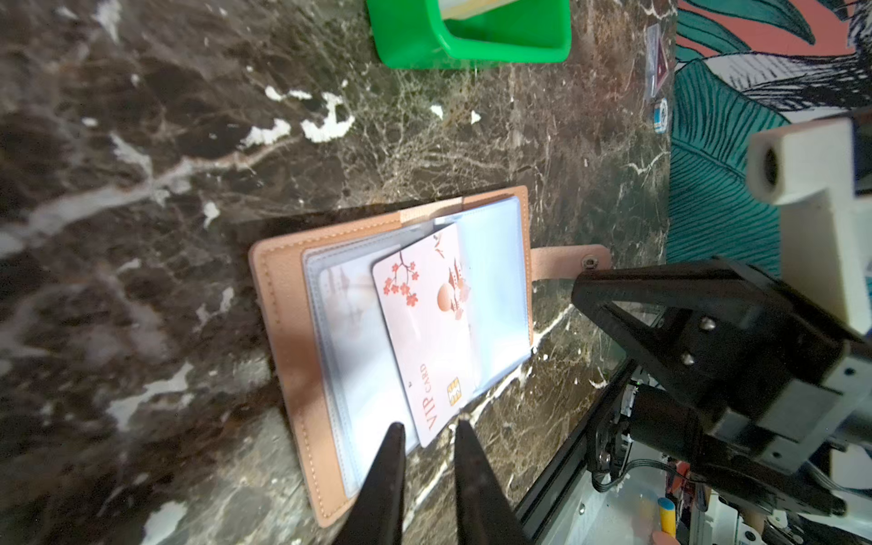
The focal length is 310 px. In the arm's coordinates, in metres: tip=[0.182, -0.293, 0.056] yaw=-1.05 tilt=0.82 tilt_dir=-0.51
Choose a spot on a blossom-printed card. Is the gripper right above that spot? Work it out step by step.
Blossom-printed card: pixel (425, 290)
Spot straight below the gripper: (362, 397)
Gap right in the picture ≈ 0.031 m
Gap up in the picture ≈ 0.036 m
Picture right, in the arm's axes = (cos(yaw), sin(yaw)) = (cos(-1.05), sin(-1.05)) = (0.498, -0.867)
Picture up, in the arm's axes = (-sin(yaw), cos(yaw)) = (0.867, 0.498)
Move = gap right × picture right + gap up × picture up = 0.031 × (0.498, -0.867) + 0.036 × (0.867, 0.498) = (0.047, -0.009) m
New position = tip + move = (0.182, -0.293) + (0.047, -0.009) = (0.229, -0.302) m
Distance to move = √(0.047² + (-0.009)²) = 0.048 m
Lined up (within 0.02 m)? 0.048 ≥ 0.02, so no
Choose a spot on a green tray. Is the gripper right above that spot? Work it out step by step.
Green tray: pixel (525, 31)
Spot straight below the gripper: (362, 397)
Gap right in the picture ≈ 0.077 m
Gap up in the picture ≈ 0.147 m
Picture right, in the arm's axes = (cos(yaw), sin(yaw)) = (cos(-1.05), sin(-1.05)) = (0.498, -0.867)
Picture up, in the arm's axes = (-sin(yaw), cos(yaw)) = (0.867, 0.498)
Move = gap right × picture right + gap up × picture up = 0.077 × (0.498, -0.867) + 0.147 × (0.867, 0.498) = (0.166, 0.006) m
New position = tip + move = (0.182, -0.293) + (0.166, 0.006) = (0.348, -0.287) m
Distance to move = √(0.166² + 0.006²) = 0.166 m
Lined up (within 0.02 m)? 0.166 ≥ 0.02, so no
